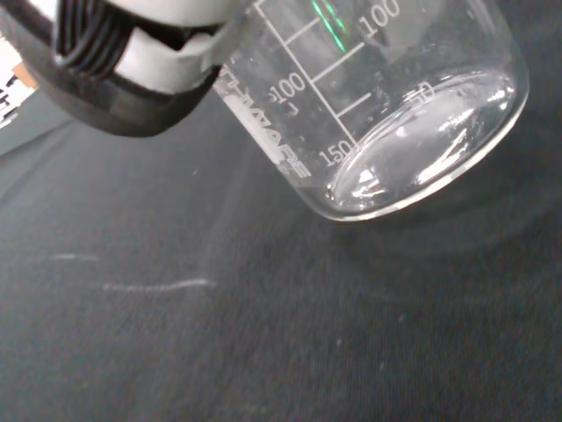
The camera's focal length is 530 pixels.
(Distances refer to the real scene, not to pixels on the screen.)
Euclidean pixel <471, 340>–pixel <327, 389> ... 3.2 cm.
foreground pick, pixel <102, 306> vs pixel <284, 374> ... Pixel <284, 374>.
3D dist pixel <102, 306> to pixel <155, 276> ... 2.4 cm.
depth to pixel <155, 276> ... 19.3 cm.
